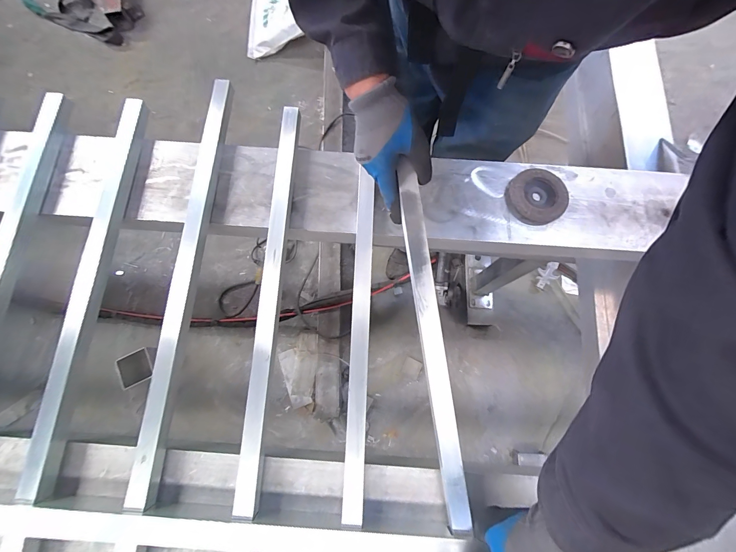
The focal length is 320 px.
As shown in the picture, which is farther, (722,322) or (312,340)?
(312,340)

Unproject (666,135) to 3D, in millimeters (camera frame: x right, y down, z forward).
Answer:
(596, -282, 647)

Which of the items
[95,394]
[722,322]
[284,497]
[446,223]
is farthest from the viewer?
[95,394]

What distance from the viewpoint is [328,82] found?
4.308 ft

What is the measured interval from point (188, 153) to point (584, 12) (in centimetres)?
55.9

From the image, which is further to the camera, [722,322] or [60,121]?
[60,121]

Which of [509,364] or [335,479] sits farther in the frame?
[509,364]

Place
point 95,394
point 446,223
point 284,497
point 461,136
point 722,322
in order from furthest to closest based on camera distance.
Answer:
point 95,394
point 461,136
point 446,223
point 284,497
point 722,322

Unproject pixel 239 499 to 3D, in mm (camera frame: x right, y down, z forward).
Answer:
(-163, 284, 411)

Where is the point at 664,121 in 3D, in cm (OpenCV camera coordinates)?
(59.9, -31.1, 65.4)

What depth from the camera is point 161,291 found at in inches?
48.14

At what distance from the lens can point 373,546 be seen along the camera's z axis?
396 millimetres

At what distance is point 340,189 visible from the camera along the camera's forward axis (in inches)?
21.32

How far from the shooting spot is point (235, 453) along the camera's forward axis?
0.454 m

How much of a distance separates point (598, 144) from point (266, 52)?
4.539 ft

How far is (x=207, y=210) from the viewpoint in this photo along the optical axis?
514mm

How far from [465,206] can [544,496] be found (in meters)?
0.407

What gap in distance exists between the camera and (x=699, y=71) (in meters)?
1.500

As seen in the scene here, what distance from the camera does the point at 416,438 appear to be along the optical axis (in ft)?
3.471

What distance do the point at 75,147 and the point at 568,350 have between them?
140.0 centimetres

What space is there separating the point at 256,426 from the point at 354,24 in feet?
1.628

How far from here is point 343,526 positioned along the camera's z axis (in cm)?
40.6

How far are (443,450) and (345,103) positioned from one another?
1.299m
